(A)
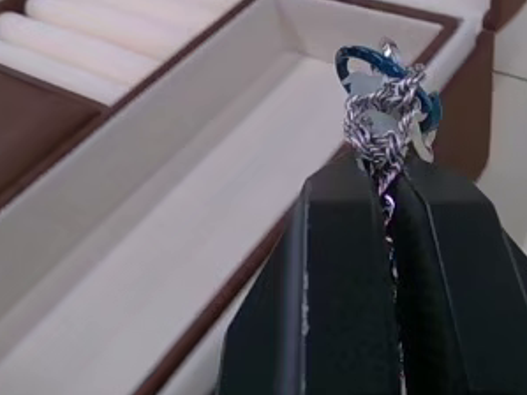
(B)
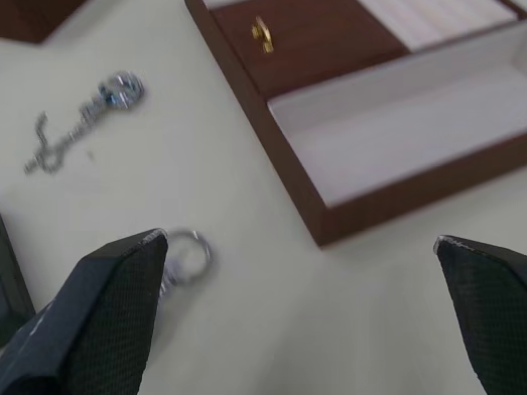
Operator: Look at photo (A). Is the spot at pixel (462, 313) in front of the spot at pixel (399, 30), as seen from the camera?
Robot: Yes
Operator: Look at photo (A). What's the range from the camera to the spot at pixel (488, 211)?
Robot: 0.074 metres
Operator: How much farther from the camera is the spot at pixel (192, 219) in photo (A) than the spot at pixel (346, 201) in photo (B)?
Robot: 0.044 metres
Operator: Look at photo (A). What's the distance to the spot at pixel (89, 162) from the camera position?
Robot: 0.176 metres
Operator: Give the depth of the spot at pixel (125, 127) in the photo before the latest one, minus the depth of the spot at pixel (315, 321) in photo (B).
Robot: 0.042 metres
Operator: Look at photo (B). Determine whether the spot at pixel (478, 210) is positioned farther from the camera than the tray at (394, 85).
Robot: No
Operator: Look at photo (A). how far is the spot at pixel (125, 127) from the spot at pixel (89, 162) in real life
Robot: 0.014 metres
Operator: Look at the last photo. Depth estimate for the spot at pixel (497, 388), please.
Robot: 0.074 metres
